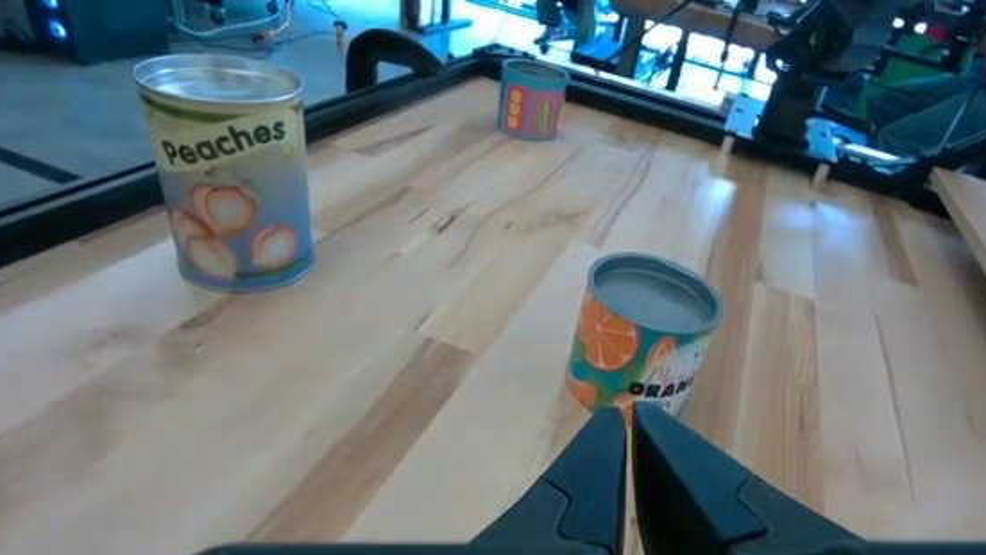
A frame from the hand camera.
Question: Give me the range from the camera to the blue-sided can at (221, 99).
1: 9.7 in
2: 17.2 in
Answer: 1

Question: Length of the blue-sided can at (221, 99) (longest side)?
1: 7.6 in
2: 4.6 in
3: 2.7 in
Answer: 2

